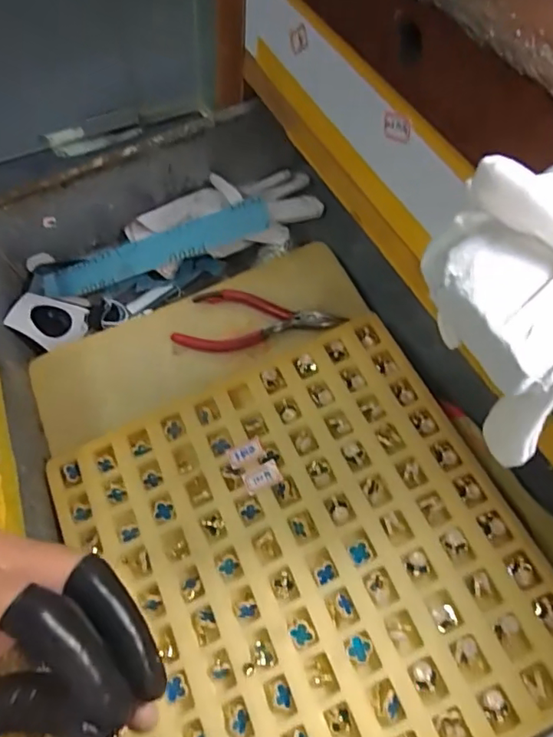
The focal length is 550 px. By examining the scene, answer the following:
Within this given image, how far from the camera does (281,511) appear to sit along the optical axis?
0.343 metres

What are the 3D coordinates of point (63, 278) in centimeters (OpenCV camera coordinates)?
(-19.1, -8.0, 48.9)

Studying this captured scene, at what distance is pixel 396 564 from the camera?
31.8 cm

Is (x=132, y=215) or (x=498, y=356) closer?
(x=498, y=356)

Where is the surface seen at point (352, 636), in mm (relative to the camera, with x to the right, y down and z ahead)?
(42, 149, 304)

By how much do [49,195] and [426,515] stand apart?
378 millimetres

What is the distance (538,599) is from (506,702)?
2.16 inches

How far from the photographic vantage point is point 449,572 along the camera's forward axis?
312mm

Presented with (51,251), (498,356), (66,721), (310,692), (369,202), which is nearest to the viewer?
(498,356)

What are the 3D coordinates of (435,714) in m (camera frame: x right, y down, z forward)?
(0.082, 0.178, 0.281)

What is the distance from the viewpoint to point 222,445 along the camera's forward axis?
36.9cm

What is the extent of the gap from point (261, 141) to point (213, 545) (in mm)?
349

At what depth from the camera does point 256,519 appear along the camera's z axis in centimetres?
34.4

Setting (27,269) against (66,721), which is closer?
(66,721)

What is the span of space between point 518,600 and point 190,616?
0.187m

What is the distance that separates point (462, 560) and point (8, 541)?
0.238 m

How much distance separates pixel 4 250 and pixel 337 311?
29.1 centimetres

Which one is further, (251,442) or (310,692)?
(251,442)

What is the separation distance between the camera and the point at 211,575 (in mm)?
334

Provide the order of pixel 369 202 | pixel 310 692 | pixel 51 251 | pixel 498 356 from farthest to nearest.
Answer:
1. pixel 51 251
2. pixel 369 202
3. pixel 310 692
4. pixel 498 356

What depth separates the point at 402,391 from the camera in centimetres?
37.2

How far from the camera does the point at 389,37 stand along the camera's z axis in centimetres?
24.1

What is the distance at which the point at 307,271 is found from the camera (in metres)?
0.449
